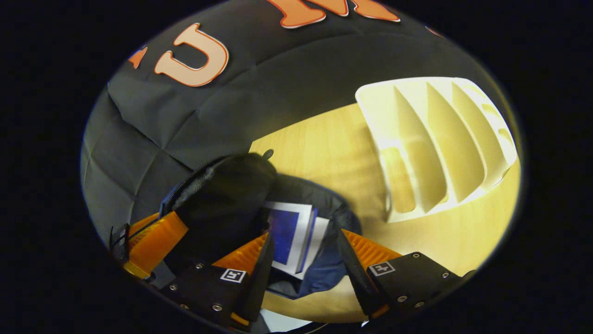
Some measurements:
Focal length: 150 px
depth at the point at [286, 164]: 48.0 cm
viewer distance to the point at [180, 135]: 50.6 cm
depth at the point at [352, 125]: 41.8 cm
the point at [390, 149] or the point at [412, 228] nearer camera: the point at [412, 228]
the point at [313, 177] observed depth: 39.5 cm
the point at [328, 263] depth value: 20.2 cm
